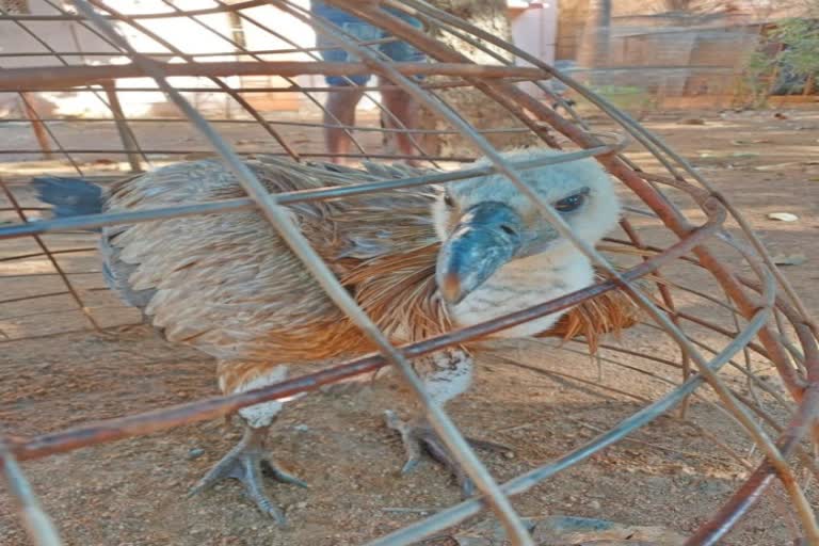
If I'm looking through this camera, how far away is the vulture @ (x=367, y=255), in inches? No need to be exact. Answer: 51 in
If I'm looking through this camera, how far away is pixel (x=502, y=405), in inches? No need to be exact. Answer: 60 in
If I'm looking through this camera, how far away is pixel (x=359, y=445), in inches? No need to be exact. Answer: 55 in
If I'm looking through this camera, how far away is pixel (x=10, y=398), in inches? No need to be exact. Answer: 58 in
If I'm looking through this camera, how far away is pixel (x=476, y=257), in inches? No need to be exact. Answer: 40 in
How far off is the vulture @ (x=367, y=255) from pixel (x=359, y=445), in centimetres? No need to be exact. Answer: 25 cm
